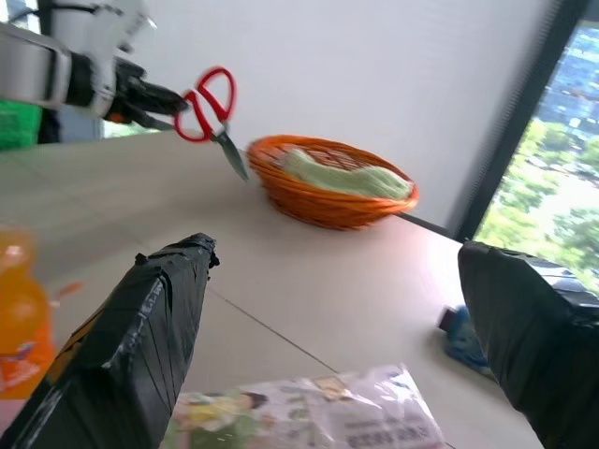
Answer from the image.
Give me the range from the camera to the point at (387, 345). Give it in cm. Number only.
36.2
For this image, determine the depth of the point at (423, 307). Give it in cm. Number only.
44.0
Say the depth of the point at (81, 25). Give it in cm. Number only.
33.9
Which is nearer to the camera, would you say: the point at (421, 309) or the point at (163, 420)?
point at (163, 420)
Depth check: is the point at (356, 180) in front of the point at (565, 331) from the camera's point of view?
no
